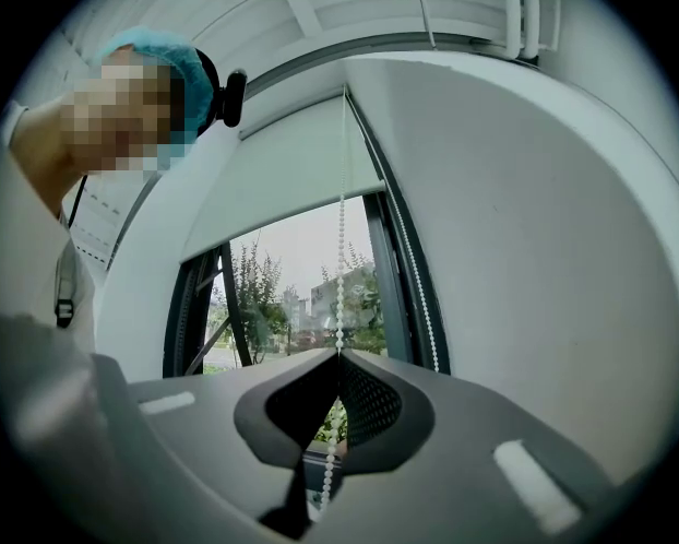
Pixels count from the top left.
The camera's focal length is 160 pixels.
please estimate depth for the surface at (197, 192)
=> ~57.2 centimeters
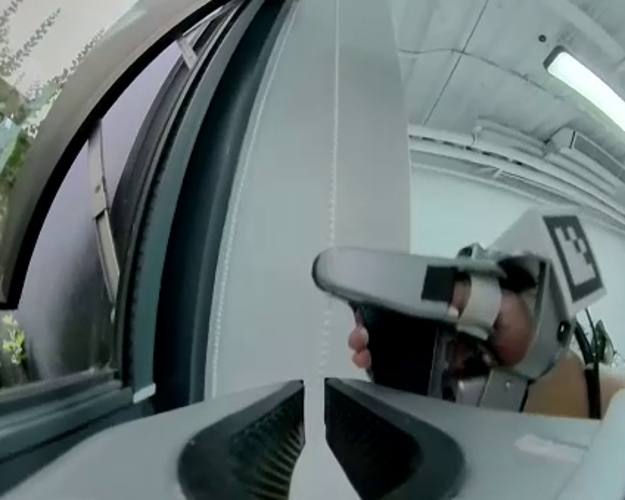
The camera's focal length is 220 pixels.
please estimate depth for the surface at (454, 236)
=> ~173.9 centimeters
